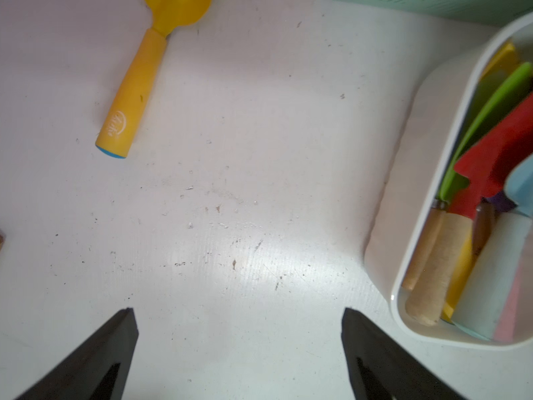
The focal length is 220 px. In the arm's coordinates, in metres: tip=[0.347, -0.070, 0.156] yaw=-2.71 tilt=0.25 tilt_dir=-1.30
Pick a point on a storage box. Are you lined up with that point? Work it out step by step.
Storage box: at (443, 96)
Where the gripper would land: (231, 216)
Gap right in the image ≈ 0.162 m
Gap up in the image ≈ 0.101 m
Image right, in the arm's axes = (cos(yaw), sin(yaw)) = (cos(-2.71), sin(-2.71)) = (-0.908, -0.418)
Image up, in the arm's axes = (-sin(yaw), cos(yaw)) = (0.418, -0.908)
Move = gap right · image right + gap up · image up = 0.162 · (-0.908, -0.418) + 0.101 · (0.418, -0.908) = (-0.105, -0.159) m
New position = tip + move = (0.347, -0.070) + (-0.105, -0.159) = (0.242, -0.229) m
Distance to move = √((-0.105)² + (-0.159)²) = 0.191 m
Lined up (within 0.02 m)? 0.191 ≥ 0.02, so no
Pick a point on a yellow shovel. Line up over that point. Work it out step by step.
Yellow shovel: at (174, 13)
Where the gripper would land: (231, 216)
Gap right in the image ≈ -0.044 m
Gap up in the image ≈ 0.168 m
Image right, in the arm's axes = (cos(yaw), sin(yaw)) = (cos(-2.71), sin(-2.71)) = (-0.908, -0.418)
Image up, in the arm's axes = (-sin(yaw), cos(yaw)) = (0.418, -0.908)
Move = gap right · image right + gap up · image up = -0.044 · (-0.908, -0.418) + 0.168 · (0.418, -0.908) = (0.110, -0.134) m
New position = tip + move = (0.347, -0.070) + (0.110, -0.134) = (0.457, -0.204) m
Distance to move = √(0.110² + (-0.134)²) = 0.173 m
Already lined up (within 0.02 m)? 0.173 ≥ 0.02, so no
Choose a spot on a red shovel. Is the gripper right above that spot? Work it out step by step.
Red shovel: at (485, 164)
Where the gripper would land: (231, 216)
Gap right in the image ≈ 0.203 m
Gap up in the image ≈ 0.053 m
Image right, in the arm's axes = (cos(yaw), sin(yaw)) = (cos(-2.71), sin(-2.71)) = (-0.908, -0.418)
Image up, in the arm's axes = (-sin(yaw), cos(yaw)) = (0.418, -0.908)
Move = gap right · image right + gap up · image up = 0.203 · (-0.908, -0.418) + 0.053 · (0.418, -0.908) = (-0.162, -0.133) m
New position = tip + move = (0.347, -0.070) + (-0.162, -0.133) = (0.185, -0.203) m
Distance to move = √((-0.162)² + (-0.133)²) = 0.210 m
Lined up (within 0.02 m)? 0.210 ≥ 0.02, so no
